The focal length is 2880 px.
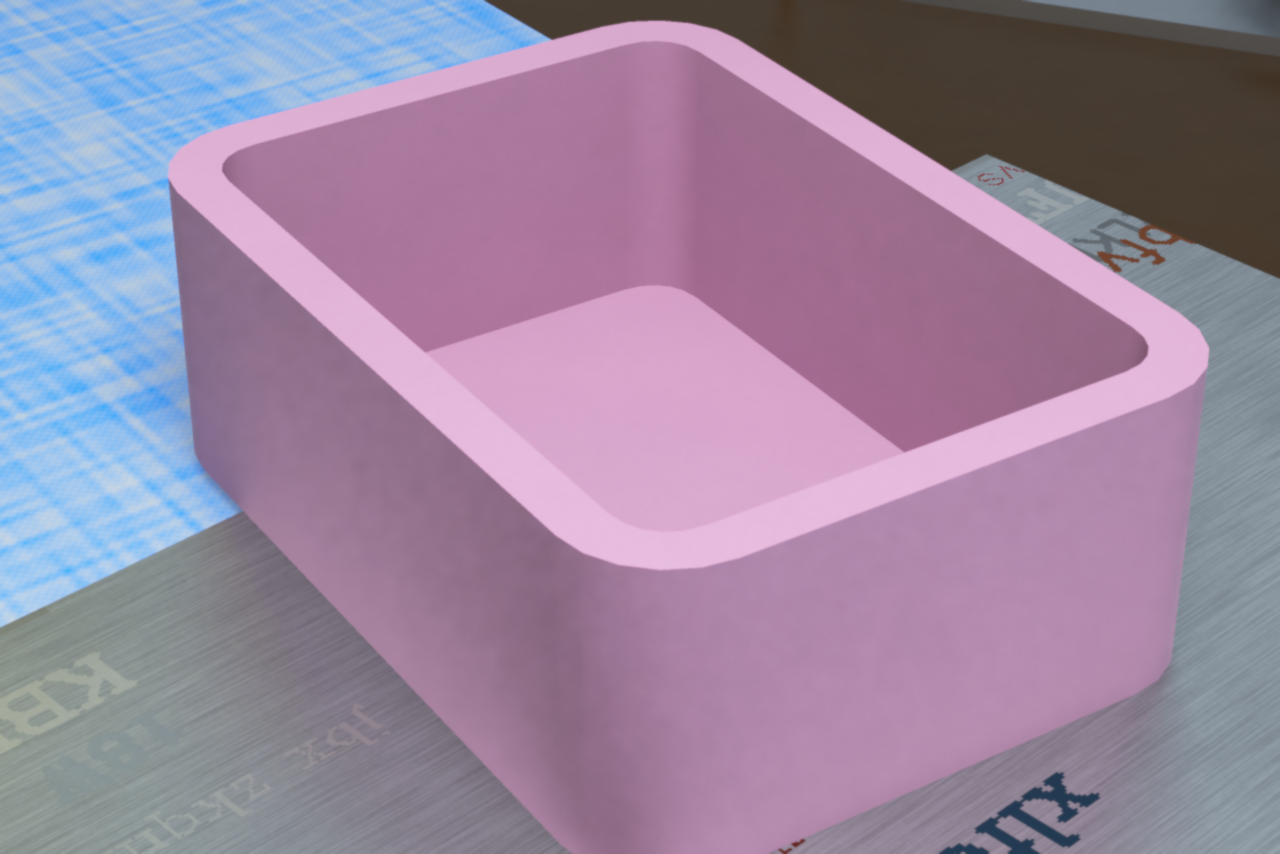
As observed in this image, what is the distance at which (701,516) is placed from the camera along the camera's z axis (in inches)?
16.96

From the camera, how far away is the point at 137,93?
56.7 centimetres

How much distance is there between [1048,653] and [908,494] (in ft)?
0.141

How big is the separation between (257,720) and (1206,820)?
0.128 meters

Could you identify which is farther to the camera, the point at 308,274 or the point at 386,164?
the point at 386,164

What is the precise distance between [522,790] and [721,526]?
0.053 meters

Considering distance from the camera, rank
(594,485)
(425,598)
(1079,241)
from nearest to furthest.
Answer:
1. (425,598)
2. (594,485)
3. (1079,241)

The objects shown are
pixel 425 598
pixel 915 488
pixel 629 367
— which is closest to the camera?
pixel 915 488

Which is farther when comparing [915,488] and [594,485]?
[594,485]

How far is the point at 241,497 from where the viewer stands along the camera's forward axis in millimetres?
436

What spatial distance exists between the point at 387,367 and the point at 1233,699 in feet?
0.411

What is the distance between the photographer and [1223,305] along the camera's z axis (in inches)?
19.34

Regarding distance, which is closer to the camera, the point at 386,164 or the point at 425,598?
the point at 425,598

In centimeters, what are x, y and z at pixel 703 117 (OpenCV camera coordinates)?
(1.0, -5.0, 46.8)

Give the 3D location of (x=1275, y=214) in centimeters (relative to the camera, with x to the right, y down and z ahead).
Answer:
(42.0, -14.0, 190.4)

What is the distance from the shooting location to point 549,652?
1.173ft

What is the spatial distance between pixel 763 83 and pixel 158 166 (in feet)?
0.459

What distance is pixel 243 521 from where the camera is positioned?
1.427 feet

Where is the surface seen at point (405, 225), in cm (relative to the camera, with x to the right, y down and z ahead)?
(-3.7, -3.2, 45.8)

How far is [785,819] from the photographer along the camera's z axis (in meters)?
0.369

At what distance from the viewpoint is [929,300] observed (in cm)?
42.8

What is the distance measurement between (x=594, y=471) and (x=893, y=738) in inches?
3.36

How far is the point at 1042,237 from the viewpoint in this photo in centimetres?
41.0
